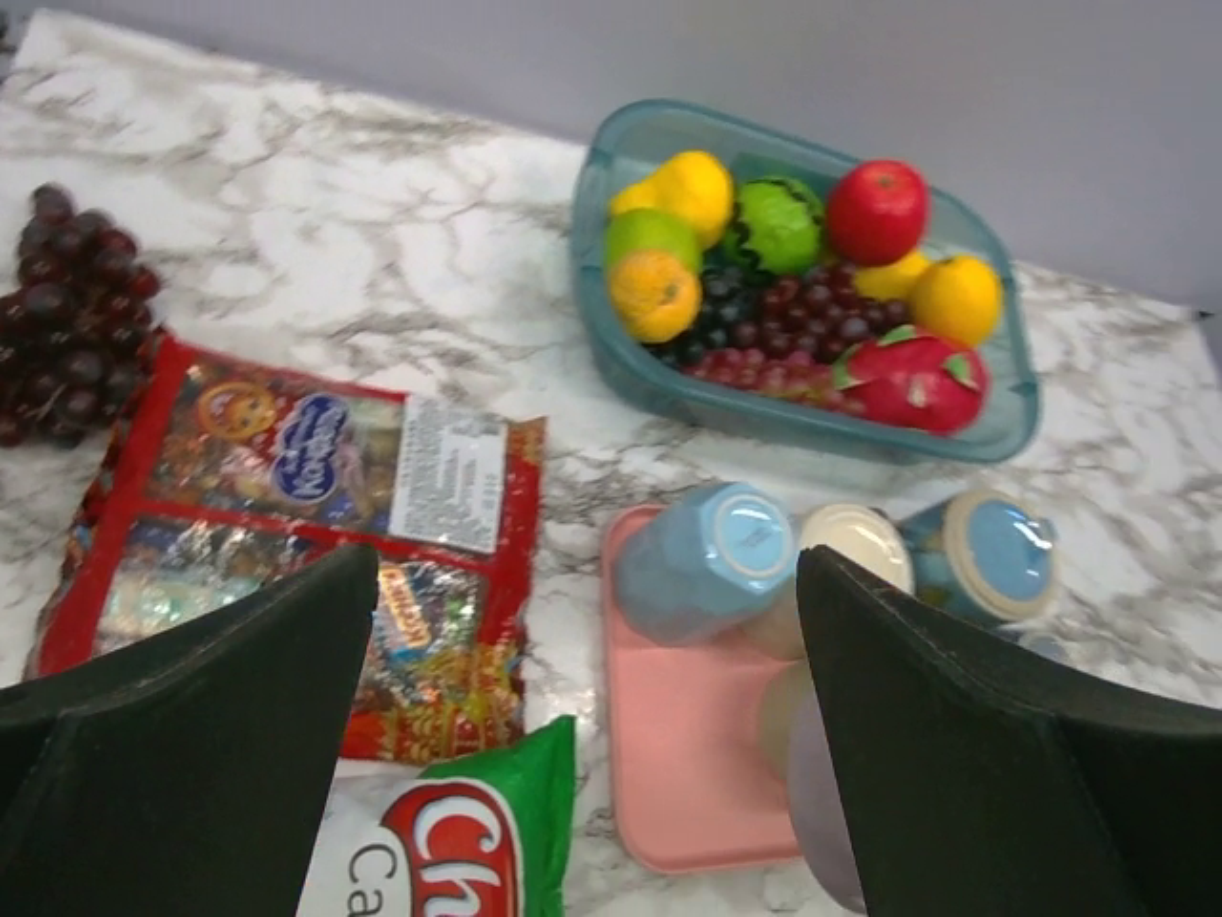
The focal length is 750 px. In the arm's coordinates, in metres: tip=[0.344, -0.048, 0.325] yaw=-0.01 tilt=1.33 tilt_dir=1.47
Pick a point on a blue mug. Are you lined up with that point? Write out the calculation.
Blue mug: pixel (703, 558)
Where the gripper would land, going straight down: (428, 719)
Gap right in the image ~ 0.123 m
Gap up in the image ~ 0.076 m
Image right, in the arm's axes = (cos(yaw), sin(yaw)) = (cos(-0.01), sin(-0.01)) = (1.000, -0.010)
Image up, in the arm's axes = (-sin(yaw), cos(yaw)) = (0.010, 1.000)
Move = gap right * image right + gap up * image up = 0.123 * (1.000, -0.010) + 0.076 * (0.010, 1.000) = (0.124, 0.075) m
New position = tip + move = (0.344, -0.048) + (0.124, 0.075) = (0.468, 0.027) m
Length of the move = sqrt(0.124**2 + 0.075**2) = 0.145 m
Lined up (within 0.02 m)? 0.145 >= 0.02, so no
